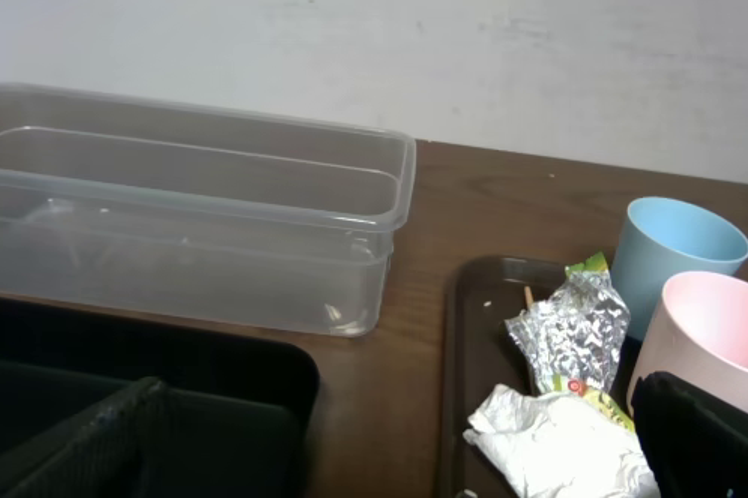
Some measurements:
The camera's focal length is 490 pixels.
**If the photo is revealed on screen with an upward wipe, which of the pink cup at [730, 339] or the light blue cup at [651, 255] shows up first?**
The pink cup

**Scanning the photo from top to bottom, do you reach the pink cup at [730, 339] after the light blue cup at [651, 255]?**
Yes

**If this photo were printed mirror-reversed across a two-page spread, which page would the pink cup at [730, 339] be on, left or right?**
Left

**If the light blue cup at [651, 255] were pushed sideways toward the image's nearest edge, would it go right or left?**
Right

